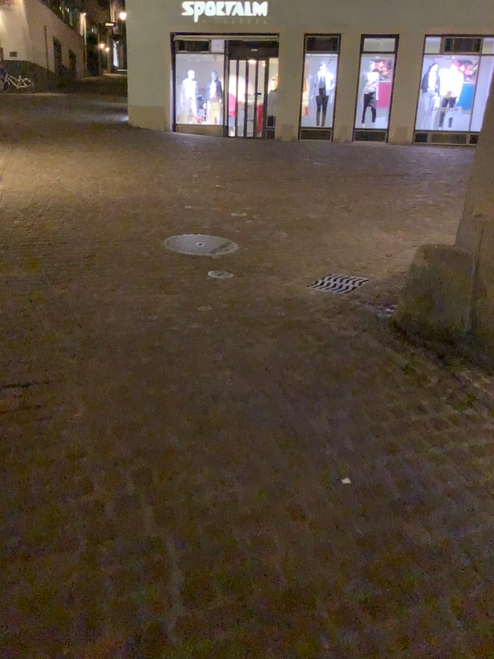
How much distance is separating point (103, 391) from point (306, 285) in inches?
81.6

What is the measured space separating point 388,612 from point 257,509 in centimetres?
52

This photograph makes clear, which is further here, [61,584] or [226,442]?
[226,442]

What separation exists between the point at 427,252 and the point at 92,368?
2109 mm

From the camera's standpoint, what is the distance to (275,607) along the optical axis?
59.8 inches

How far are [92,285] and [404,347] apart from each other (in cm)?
214

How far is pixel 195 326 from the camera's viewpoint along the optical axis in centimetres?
326

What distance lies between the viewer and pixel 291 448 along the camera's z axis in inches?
87.8

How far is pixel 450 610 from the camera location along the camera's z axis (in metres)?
1.57

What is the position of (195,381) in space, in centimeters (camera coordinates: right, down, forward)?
(-25, 29, 266)

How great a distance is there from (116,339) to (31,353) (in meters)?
0.45

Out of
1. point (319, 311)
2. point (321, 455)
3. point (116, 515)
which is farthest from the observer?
point (319, 311)

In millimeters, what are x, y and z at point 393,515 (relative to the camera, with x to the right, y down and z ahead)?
(519, 677, 1910)

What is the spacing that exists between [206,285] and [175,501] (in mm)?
2288

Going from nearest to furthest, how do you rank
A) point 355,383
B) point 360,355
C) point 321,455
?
point 321,455, point 355,383, point 360,355

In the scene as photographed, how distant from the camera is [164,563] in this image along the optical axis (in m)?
1.62

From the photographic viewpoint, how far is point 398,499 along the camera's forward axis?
6.52 feet

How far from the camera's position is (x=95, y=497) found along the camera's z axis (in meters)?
1.86

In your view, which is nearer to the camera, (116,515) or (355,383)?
(116,515)

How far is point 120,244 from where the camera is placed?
4777 mm

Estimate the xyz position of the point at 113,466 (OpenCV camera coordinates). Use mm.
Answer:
(-493, 533, 2018)

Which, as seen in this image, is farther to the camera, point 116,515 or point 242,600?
point 116,515

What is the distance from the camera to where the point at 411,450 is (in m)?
2.28
